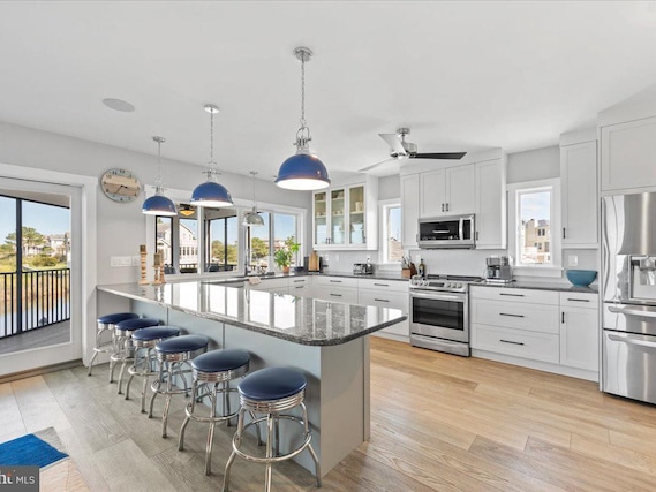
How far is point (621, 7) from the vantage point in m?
1.73

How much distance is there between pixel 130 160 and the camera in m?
4.07

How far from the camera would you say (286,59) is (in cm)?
218

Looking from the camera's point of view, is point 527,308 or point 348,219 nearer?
point 527,308

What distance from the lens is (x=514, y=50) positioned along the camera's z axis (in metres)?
2.09

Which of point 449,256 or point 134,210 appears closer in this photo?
point 134,210

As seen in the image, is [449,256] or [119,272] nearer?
[119,272]

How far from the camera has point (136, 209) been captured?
4107 millimetres

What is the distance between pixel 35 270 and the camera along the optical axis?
3496 mm

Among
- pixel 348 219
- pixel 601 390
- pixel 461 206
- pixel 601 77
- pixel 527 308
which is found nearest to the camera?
pixel 601 77

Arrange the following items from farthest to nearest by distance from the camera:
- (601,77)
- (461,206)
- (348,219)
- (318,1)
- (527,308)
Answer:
(348,219), (461,206), (527,308), (601,77), (318,1)

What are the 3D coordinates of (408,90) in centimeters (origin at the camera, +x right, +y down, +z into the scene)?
(66, -126, 262)

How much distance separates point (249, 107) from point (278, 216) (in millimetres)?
3232

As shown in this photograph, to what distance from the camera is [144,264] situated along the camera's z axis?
3.99 m

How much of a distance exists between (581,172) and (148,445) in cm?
468

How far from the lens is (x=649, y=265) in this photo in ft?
8.99

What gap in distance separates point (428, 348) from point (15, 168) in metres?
5.06

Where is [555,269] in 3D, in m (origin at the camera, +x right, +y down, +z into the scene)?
(2.77, 0.28, 3.94)

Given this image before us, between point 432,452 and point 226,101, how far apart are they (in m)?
3.11

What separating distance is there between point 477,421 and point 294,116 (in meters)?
3.05

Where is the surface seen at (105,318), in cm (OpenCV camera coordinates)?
(-227, 74, 331)

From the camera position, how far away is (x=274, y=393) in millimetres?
1637

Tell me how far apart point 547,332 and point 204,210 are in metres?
4.69
